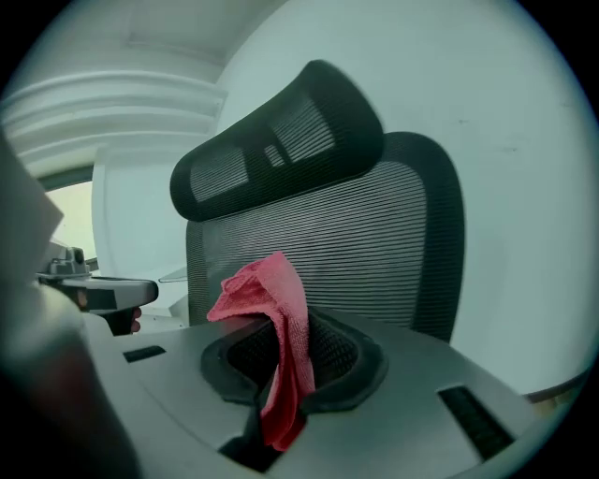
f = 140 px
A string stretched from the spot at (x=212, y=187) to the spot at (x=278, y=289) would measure 0.231 metres.
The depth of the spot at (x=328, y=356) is 0.071 metres.
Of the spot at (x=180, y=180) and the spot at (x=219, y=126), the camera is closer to the spot at (x=180, y=180).
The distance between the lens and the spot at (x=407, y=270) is 0.136 metres.
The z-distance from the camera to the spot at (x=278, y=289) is 0.092 metres.
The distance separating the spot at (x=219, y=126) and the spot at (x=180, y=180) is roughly 1.160 metres.
